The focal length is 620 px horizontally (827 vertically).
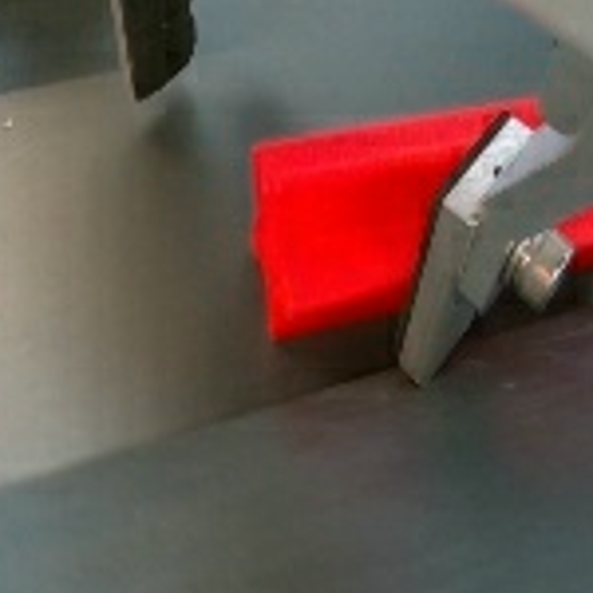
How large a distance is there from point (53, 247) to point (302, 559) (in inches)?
3.78

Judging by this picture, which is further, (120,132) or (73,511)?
(120,132)

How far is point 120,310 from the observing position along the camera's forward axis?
0.15 meters

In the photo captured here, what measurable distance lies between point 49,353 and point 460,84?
0.438ft

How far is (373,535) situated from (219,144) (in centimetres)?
10.3

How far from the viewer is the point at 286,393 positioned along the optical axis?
0.15m

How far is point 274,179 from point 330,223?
15mm

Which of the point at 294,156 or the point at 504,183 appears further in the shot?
the point at 294,156

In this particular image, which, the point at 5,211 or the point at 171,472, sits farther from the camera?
the point at 5,211

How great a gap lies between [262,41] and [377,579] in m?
0.14

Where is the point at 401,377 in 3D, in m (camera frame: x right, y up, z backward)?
(0.022, -0.013, -0.135)

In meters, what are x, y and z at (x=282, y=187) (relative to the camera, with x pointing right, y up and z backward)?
(-0.003, 0.018, -0.140)

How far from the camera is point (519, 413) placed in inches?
4.60

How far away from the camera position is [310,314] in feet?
0.42

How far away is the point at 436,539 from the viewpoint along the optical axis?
94 millimetres

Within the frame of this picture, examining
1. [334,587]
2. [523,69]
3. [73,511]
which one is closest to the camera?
[334,587]

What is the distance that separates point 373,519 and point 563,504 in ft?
0.09

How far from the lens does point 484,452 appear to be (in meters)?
0.11

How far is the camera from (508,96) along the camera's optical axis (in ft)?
0.63

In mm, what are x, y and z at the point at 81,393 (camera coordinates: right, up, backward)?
(-50, -17, -140)

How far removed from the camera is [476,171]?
0.345 feet

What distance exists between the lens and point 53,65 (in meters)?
0.18

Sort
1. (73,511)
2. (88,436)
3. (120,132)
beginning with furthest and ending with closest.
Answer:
(120,132)
(88,436)
(73,511)
